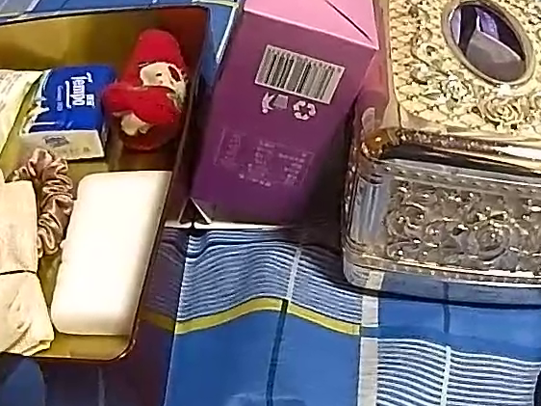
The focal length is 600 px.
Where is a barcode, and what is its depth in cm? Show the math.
Position in the image: (284, 70)
Opposite edges: (260, 64), (336, 86)
Apparent size = √((336 - 260)² + (86 - 64)²) = 79 px
Actual size ≈ 3.4 cm
Distance = focal length × actual size / apparent size = 600 × 3.4 / 79 = 25.8 cm
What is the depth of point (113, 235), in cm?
29.0
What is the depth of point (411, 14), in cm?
28.7
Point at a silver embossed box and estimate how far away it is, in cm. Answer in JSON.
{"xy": [482, 171], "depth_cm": 22.5}
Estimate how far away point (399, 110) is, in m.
0.234
